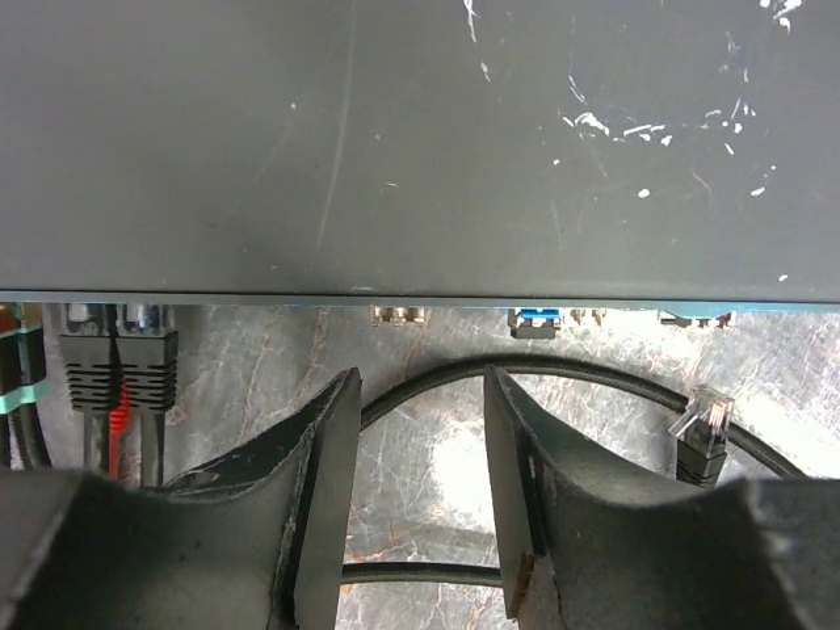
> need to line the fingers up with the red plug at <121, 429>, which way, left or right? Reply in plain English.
My answer: left.
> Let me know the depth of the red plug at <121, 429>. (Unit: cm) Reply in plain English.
I'd say 16.0 cm.
